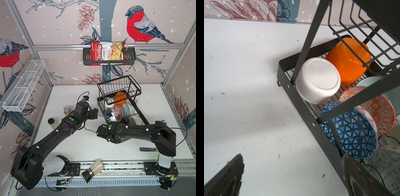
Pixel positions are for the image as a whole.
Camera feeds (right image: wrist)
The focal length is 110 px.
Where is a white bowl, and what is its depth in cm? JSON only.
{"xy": [319, 78], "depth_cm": 25.5}
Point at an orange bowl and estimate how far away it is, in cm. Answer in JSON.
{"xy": [348, 62], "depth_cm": 27.2}
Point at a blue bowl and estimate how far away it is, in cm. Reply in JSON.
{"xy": [351, 134], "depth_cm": 24.5}
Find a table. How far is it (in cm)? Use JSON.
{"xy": [221, 68], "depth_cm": 29.5}
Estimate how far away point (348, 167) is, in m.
0.08
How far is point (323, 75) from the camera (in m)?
0.26
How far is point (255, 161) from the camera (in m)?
0.23
